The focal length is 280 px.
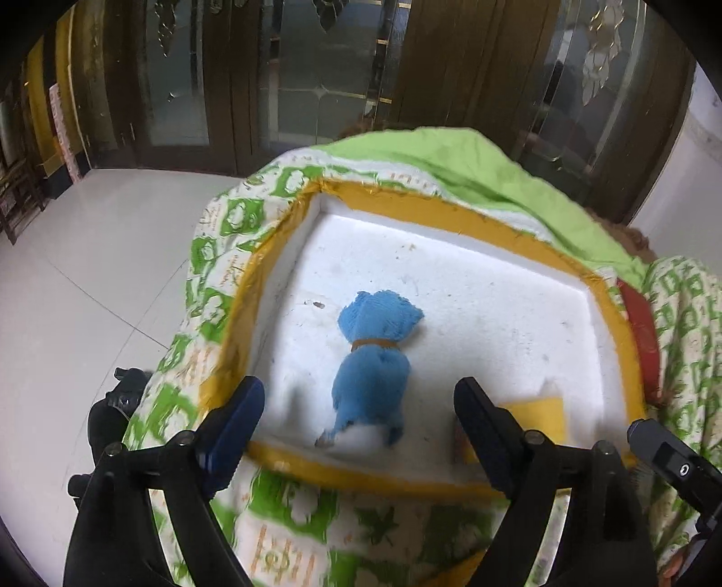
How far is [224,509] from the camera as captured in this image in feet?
0.337

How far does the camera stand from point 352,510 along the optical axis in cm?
11.7

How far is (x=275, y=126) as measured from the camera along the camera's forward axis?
89.1 centimetres

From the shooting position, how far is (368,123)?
1.425ft

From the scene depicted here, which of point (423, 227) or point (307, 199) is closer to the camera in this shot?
point (307, 199)

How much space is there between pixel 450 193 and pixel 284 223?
16.0cm

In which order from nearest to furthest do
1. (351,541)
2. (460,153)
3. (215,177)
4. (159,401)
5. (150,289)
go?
(351,541)
(159,401)
(460,153)
(150,289)
(215,177)

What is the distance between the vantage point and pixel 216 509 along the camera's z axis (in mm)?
101

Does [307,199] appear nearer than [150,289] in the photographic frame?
Yes

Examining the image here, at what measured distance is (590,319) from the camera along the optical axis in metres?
0.208

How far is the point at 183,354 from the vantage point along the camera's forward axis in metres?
0.164

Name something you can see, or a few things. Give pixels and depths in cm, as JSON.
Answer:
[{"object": "white foam tray", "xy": [497, 289], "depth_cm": 21.2}]

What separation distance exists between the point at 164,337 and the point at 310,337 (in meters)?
0.669

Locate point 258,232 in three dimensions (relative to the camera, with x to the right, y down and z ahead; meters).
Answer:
(-0.086, -0.061, 0.221)

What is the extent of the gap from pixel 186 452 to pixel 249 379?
0.047 meters

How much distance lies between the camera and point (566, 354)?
18.8cm

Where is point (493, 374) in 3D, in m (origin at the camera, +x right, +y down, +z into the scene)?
(0.093, 0.049, 0.172)

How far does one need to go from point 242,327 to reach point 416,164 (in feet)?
0.683
